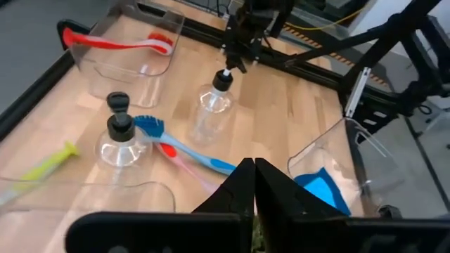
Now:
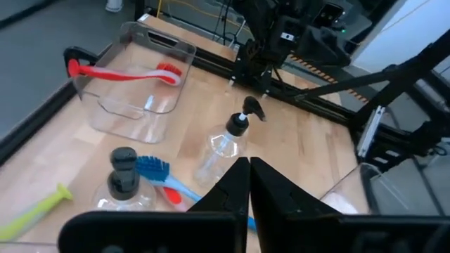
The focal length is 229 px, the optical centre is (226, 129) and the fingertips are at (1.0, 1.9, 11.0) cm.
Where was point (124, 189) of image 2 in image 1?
[122, 128]
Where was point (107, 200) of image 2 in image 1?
[108, 144]
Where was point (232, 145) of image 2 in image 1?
[220, 100]
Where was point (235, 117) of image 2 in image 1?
[220, 73]
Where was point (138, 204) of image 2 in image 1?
[137, 150]
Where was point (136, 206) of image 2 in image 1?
[134, 150]
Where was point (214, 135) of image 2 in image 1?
[203, 93]
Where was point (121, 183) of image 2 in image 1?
[119, 123]
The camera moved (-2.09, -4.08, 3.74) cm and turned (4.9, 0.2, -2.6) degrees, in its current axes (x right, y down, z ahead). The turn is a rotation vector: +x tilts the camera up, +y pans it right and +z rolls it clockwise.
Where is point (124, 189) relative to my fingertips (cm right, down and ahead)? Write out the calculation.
Same point in image 1: (122, 128)
Lens distortion: small
With the camera's turn undone = (122, 128) rotated by (-4.9, -0.2, 2.6) degrees = (120, 143)
Parallax in y = 143 - 189 = -46 px
Pixels from centre = 143 - 129 = 14 px
Depth = (focal length × move down - pixels from centre × move ahead) / parallax = (229 × (-4.08) - 14 × 3.74) / (-46) = (-934.32 - 52.36) / (-46) = -986.68 / (-46) = 21.4 cm
Right of the camera = (x - centre x) × depth / focal length = (124 - 226) × 21.4 / 229 = -9.5 cm
Down from the camera = (y - centre y) × depth / focal length = (189 - 129) × 21.4 / 229 = 5.6 cm
Offset = (right, down, depth) - fingertips = (-9.5, 5.6, 21.4) - (1.0, 1.9, 11.0) = (-10.5, 3.7, 10.4) cm
Between the fingers? no
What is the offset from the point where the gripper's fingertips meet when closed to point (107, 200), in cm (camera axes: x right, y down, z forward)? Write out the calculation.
Same point in image 1: (108, 144)
Lens distortion: small
With the camera's turn undone = (108, 144) rotated by (-4.9, -0.2, 2.6) degrees = (105, 158)
Parallax in y = 158 - 200 = -42 px
Pixels from centre = 158 - 129 = 29 px
Depth = (focal length × move down - pixels from centre × move ahead) / parallax = (229 × (-4.08) - 29 × 3.74) / (-42) = (-934.32 - 108.46) / (-42) = -1042.78 / (-42) = 24.8 cm
Right of the camera ≈ -13.1 cm
Down from the camera ≈ 7.8 cm
Offset = (right, down, depth) - fingertips = (-13.1, 7.8, 24.8) - (1.0, 1.9, 11.0) = (-14.1, 5.9, 13.8) cm
Between the fingers? no
